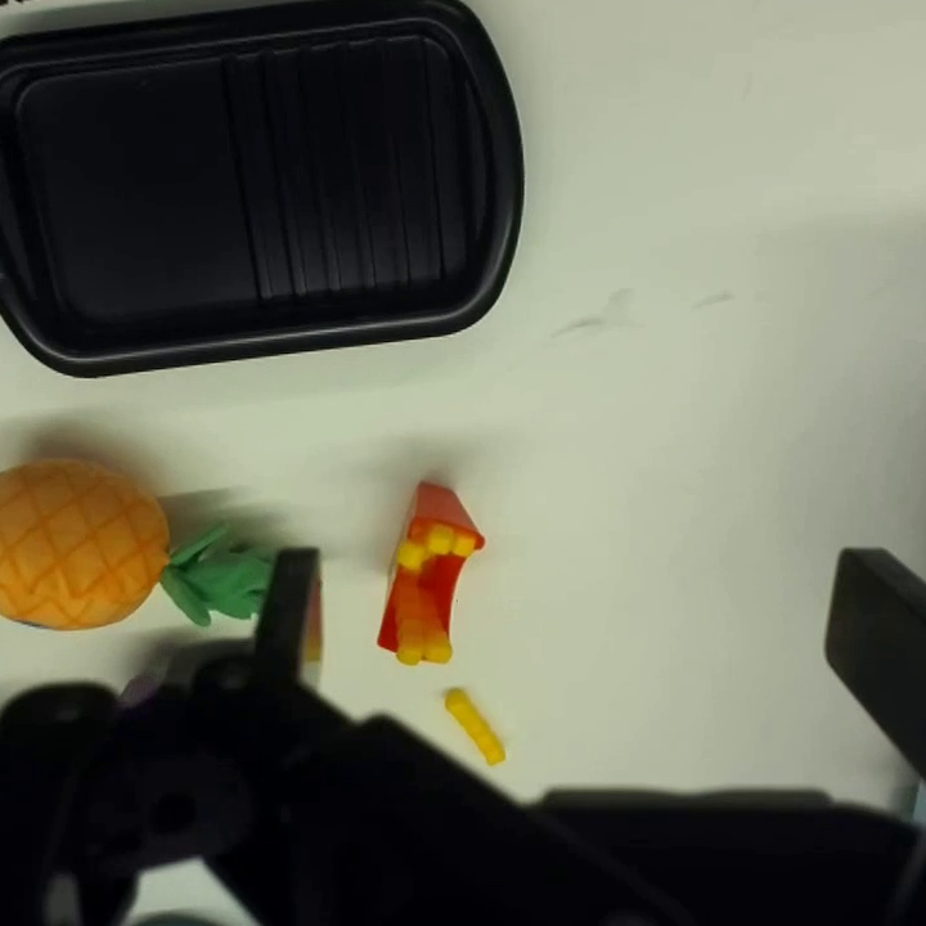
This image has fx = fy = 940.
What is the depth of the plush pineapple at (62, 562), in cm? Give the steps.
Actual span: about 8.2 cm
Edge pixels: (49, 628), (84, 460)
Span in pixels = sqrt((84 - 49)^2 + (628 - 460)^2) = 172 px
Depth = focal length * actual span / span in pixels = 940 * 8.2 / 172 = 44.8 cm
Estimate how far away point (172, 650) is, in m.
0.54
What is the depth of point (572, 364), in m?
0.49
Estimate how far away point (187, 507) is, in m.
0.51
